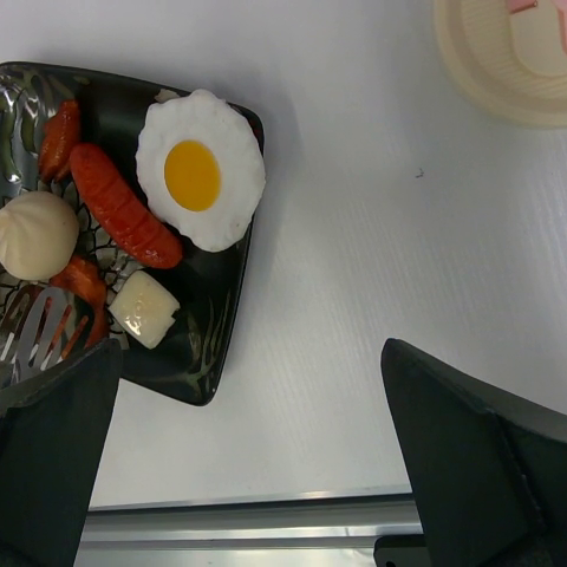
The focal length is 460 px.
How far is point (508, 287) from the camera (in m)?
0.24
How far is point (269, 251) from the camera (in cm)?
28.5
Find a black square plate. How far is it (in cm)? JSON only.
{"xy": [181, 369], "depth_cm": 31.0}
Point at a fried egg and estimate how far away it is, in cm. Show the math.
Position in the image: (201, 176)
Edges: (177, 98), (226, 248)
Size in pixels = √((226 − 177)² + (248 − 98)²) = 158 px
Actual size ≈ 8.7 cm
Depth = focal length × actual size ÷ size in pixels = 460 × 8.7 ÷ 158 = 25.3 cm
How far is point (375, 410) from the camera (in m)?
0.29
